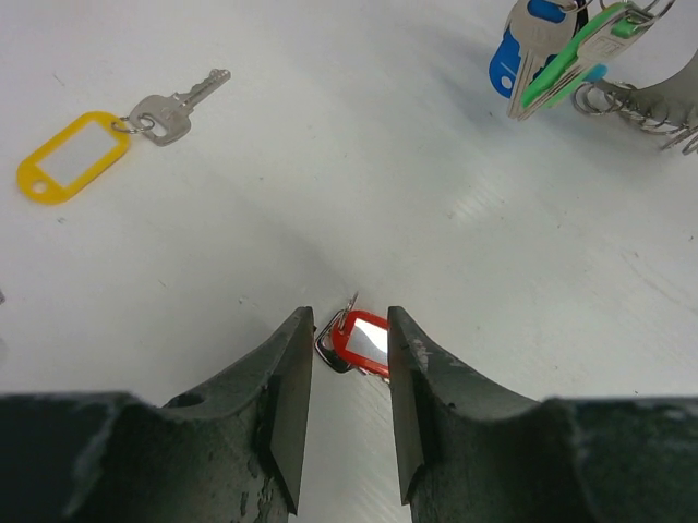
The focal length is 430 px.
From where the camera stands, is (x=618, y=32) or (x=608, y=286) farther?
(x=608, y=286)

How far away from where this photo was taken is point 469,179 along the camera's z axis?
0.22 m

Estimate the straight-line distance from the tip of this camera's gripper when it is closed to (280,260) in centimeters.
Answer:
4.9

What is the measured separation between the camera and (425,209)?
0.20 meters

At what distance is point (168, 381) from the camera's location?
0.16 meters

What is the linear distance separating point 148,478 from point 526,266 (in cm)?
19.7

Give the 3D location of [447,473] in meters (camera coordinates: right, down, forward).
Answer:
(0.012, 0.029, 0.057)

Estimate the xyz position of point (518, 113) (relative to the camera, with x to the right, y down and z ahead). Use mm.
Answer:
(66, -60, 171)

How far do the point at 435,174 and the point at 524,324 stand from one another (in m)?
0.08

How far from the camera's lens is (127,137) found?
0.606ft

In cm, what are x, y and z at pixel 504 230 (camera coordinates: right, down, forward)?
(7.3, -1.5, 21.0)

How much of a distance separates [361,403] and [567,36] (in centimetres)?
15.4

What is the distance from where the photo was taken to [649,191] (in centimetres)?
23.7

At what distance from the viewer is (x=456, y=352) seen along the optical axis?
184 millimetres

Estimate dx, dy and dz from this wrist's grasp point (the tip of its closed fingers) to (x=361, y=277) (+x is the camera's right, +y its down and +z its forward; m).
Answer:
(0.005, -0.012, 0.038)

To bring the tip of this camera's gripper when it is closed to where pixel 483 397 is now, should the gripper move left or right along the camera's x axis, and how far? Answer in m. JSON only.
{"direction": "right", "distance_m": 0.025}

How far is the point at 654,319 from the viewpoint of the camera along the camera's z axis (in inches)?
8.24

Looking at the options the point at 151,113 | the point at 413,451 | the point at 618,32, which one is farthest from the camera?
the point at 151,113

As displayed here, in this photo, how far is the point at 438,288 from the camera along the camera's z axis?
193 millimetres

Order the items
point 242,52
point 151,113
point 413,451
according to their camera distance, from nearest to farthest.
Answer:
point 413,451
point 151,113
point 242,52

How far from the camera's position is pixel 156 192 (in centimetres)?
18.3

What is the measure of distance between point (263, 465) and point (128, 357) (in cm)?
11.8

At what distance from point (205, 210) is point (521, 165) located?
0.16 m

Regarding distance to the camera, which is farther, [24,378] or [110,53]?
[110,53]

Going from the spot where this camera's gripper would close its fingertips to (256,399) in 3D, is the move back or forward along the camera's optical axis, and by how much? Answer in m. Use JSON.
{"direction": "back", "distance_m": 0.076}

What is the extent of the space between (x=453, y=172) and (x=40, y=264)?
0.608ft

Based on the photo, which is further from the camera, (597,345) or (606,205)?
(606,205)
